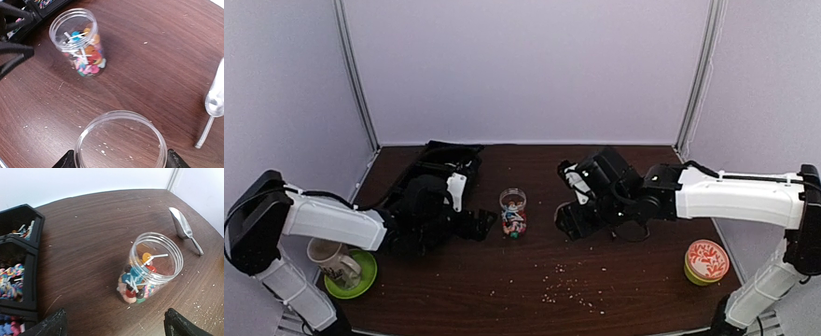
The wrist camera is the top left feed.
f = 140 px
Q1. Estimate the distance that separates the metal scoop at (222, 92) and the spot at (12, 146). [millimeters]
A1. About 441 mm apart.

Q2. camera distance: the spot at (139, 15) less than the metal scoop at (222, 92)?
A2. Nope.

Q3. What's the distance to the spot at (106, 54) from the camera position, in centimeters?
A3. Approximately 28 cm.

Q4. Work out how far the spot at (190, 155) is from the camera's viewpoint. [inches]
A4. About 8 in.

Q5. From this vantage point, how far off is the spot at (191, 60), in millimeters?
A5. Maybe 264 mm.

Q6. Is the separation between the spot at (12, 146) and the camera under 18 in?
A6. Yep.

